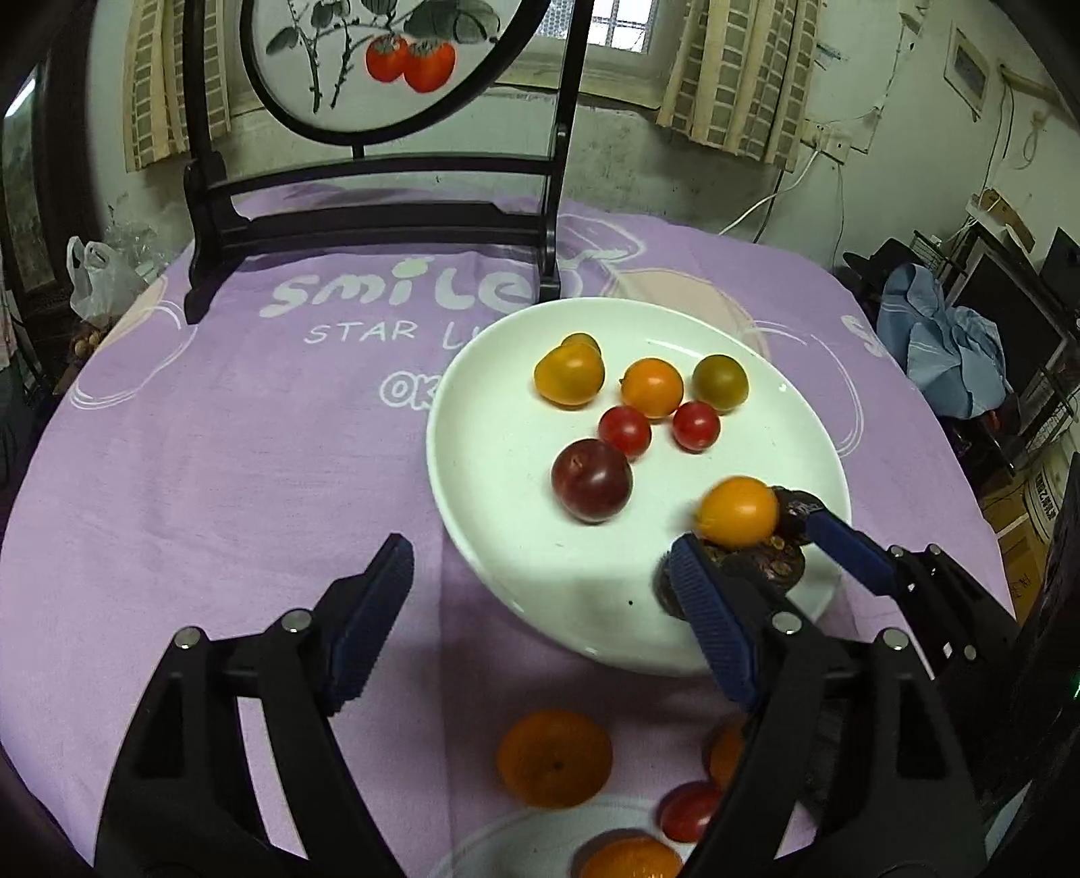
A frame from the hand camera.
checking depth order, the red fruit near column 590, row 471 or the small dark red tomato near column 695, row 425 nearer the camera? Reply in plain English. Answer: The red fruit, by the look of it.
the red fruit near column 590, row 471, width
(in cm) Reply in plain English. Answer: I'd estimate 3.8 cm.
The small dark red tomato near column 695, row 425 from the white plate near column 575, row 580, distance? (in cm) Reply in plain English. Answer: The distance is about 11.4 cm.
Distance of the white plate near column 575, row 580 from the lens? (in cm) Reply in plain English. Answer: 18.6 cm.
